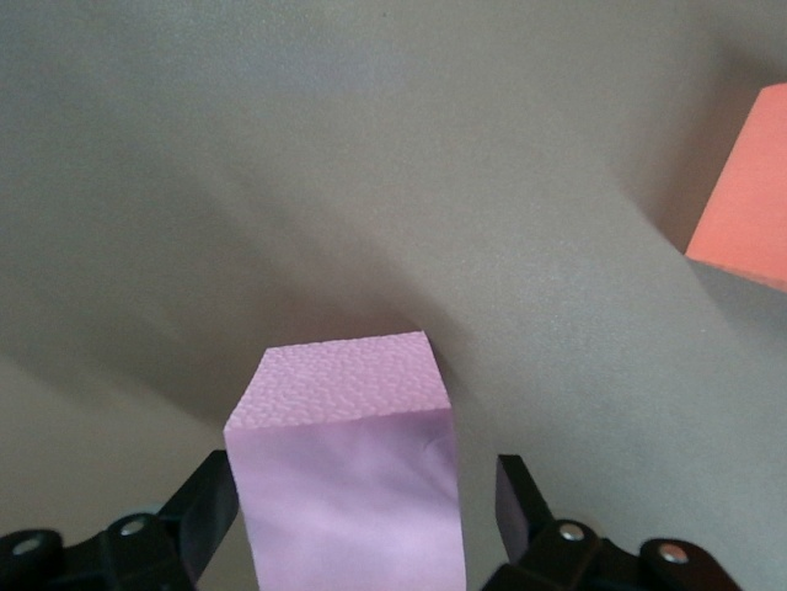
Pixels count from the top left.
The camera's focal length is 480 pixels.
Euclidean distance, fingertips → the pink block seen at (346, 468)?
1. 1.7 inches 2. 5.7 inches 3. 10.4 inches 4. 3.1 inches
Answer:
1. 1.7 inches
